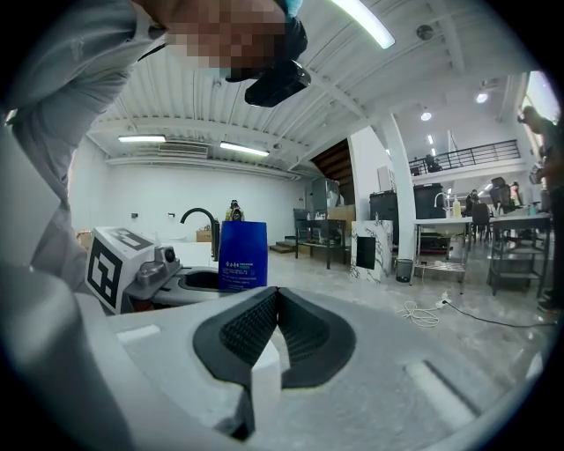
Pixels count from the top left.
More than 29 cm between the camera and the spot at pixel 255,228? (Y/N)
N
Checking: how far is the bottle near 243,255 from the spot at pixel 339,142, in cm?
362
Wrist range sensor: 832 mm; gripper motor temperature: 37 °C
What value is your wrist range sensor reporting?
832 mm
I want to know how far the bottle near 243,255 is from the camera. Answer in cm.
13
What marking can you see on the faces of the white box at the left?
It has bold black-and-white square patterns, like fiducial markers.
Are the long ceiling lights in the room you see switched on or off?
Switched on
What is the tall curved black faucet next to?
It is next to the blue container, just to its left.
